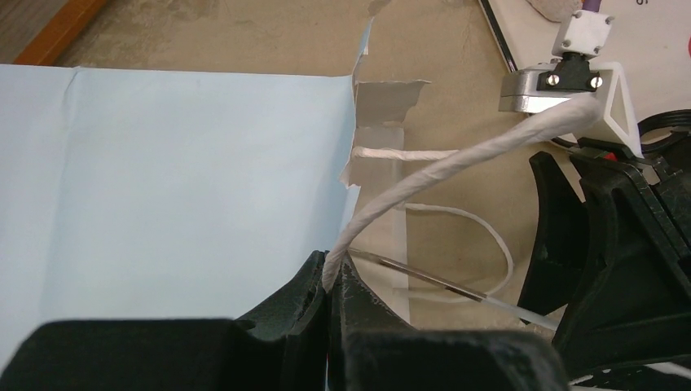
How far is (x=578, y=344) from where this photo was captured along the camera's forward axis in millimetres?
188

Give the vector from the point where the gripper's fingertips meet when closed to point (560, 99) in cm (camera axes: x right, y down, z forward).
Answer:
(11.6, -7.5, 3.1)

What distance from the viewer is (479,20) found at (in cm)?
34.2

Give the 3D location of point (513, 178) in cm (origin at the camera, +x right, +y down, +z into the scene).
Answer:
(14.9, -1.9, 31.9)

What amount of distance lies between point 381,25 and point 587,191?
25.1cm

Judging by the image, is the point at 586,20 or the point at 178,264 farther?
the point at 178,264

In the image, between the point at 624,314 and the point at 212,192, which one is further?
the point at 212,192

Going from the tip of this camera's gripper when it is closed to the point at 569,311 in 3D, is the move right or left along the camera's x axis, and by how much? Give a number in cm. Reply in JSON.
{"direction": "right", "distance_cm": 12.7}

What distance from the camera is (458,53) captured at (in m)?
0.34

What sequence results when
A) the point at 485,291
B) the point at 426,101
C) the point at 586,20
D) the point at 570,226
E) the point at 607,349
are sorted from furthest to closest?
1. the point at 426,101
2. the point at 485,291
3. the point at 570,226
4. the point at 607,349
5. the point at 586,20

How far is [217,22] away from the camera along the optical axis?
33.6 cm

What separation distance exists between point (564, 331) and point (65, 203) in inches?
13.12

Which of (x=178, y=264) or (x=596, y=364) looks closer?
(x=596, y=364)

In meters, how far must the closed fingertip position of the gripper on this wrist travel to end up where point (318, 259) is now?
0.02

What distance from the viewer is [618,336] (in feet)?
0.60

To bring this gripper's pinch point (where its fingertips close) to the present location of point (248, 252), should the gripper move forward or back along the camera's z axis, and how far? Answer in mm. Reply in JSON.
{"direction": "forward", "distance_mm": 102}

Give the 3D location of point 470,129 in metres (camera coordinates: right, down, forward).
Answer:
(0.112, -0.065, 0.325)

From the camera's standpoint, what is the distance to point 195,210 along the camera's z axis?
0.836 ft

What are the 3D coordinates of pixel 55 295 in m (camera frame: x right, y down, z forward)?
(-0.208, 0.068, 0.244)

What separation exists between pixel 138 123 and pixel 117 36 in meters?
0.13

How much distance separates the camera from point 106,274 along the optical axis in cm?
24.6

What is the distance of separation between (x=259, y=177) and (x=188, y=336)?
0.780 ft

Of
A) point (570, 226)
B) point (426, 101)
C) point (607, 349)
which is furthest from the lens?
point (426, 101)

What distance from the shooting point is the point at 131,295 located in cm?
24.5

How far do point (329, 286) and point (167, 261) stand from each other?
0.19m

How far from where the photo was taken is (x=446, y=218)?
0.31 metres
